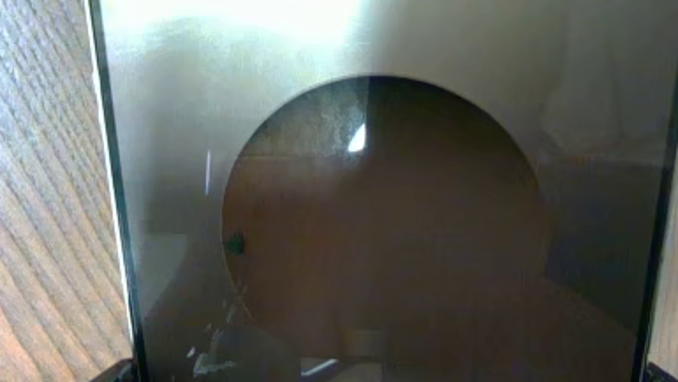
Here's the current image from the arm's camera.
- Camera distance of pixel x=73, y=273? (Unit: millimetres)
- 233 millimetres
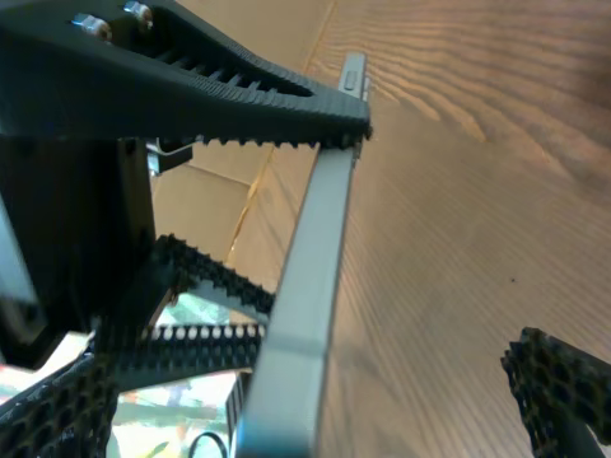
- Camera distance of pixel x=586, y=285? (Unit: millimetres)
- 198 millimetres
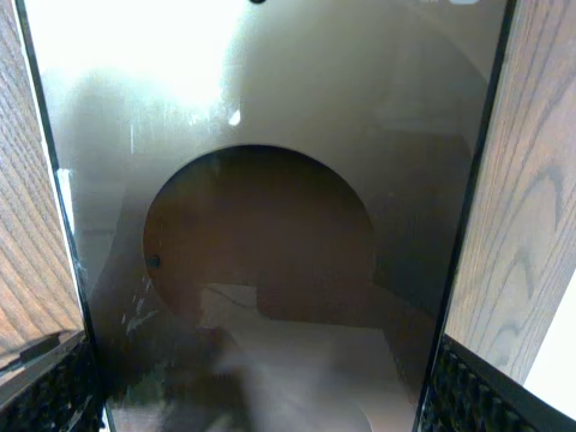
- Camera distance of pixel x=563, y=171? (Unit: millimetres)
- 362 millimetres
